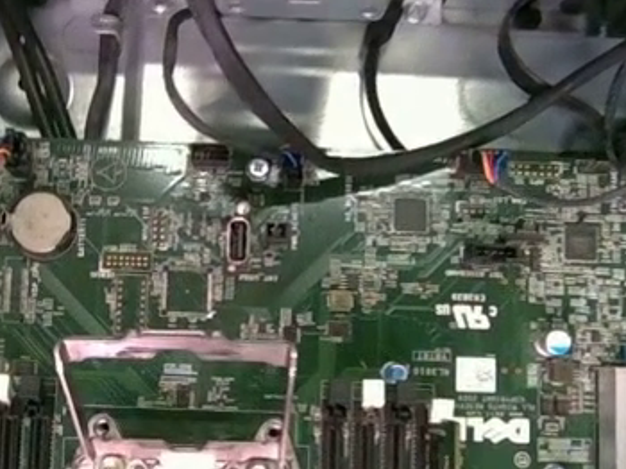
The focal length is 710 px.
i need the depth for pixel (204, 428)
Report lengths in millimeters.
226
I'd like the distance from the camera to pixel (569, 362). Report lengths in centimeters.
24
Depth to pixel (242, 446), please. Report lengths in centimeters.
22
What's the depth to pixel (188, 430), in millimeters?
225
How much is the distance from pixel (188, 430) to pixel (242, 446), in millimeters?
20
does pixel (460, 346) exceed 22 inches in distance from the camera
No
